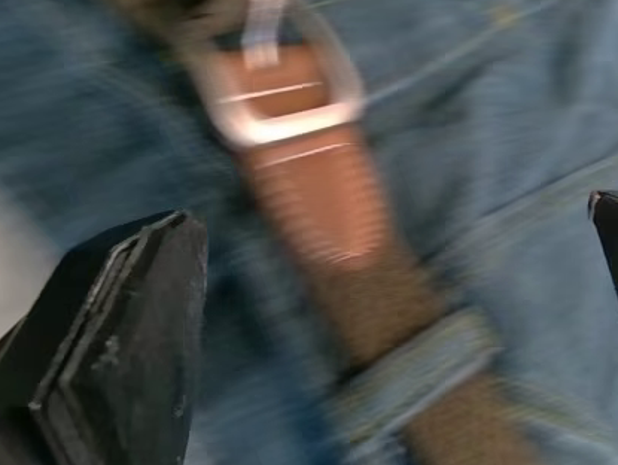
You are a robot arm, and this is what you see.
Between point [189, 397] and point [160, 97], what's closest to the camera?
Answer: point [189, 397]
If I'm looking through this camera, how far away is point [218, 23]?
Answer: 13.7 cm
What's the camera's distance to point [435, 309]?
Answer: 14.3 cm
Depth reading at point [431, 319]?
Answer: 14.1 cm
What is the depth value of point [462, 419]?
Answer: 13.1 cm
